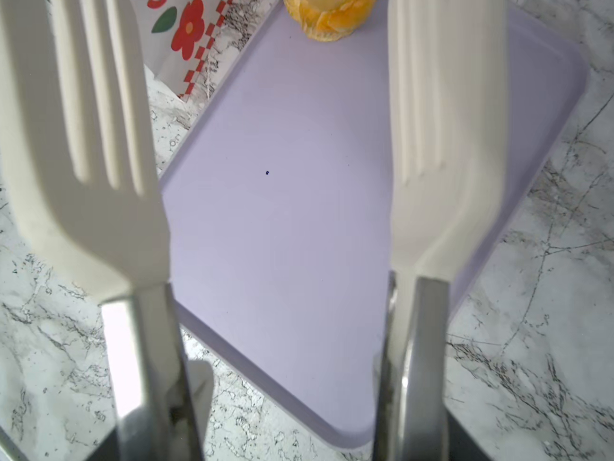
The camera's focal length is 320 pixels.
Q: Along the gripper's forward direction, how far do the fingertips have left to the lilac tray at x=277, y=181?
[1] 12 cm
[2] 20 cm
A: 2
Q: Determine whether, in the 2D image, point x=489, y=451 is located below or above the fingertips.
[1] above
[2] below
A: 2
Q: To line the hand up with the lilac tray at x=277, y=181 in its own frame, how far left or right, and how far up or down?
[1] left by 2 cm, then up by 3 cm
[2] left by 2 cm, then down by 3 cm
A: 2
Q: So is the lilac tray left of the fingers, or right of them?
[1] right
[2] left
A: 2
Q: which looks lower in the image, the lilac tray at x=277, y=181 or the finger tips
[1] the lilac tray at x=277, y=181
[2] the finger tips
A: 2
